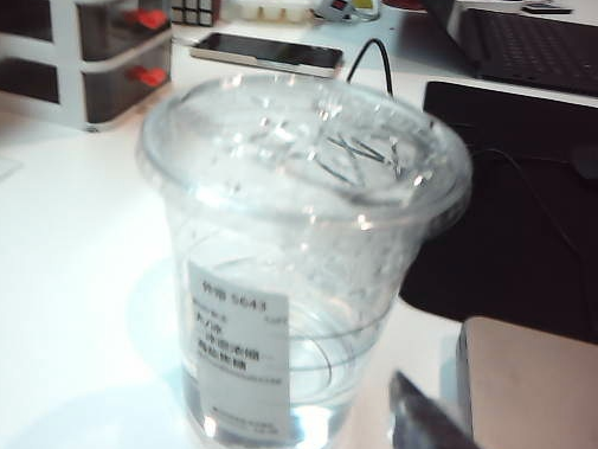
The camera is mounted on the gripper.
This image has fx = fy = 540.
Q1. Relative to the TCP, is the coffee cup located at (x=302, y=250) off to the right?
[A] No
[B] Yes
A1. B

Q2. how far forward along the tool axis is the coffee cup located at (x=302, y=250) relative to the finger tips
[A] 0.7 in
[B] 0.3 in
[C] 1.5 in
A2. C

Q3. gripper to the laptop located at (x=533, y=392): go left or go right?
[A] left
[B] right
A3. B

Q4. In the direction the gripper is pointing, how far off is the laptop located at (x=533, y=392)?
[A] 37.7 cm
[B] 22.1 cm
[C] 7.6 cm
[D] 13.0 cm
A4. C

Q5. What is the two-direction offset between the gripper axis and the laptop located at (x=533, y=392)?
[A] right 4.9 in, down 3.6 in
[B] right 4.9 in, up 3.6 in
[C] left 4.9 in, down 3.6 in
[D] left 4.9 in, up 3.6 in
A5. A

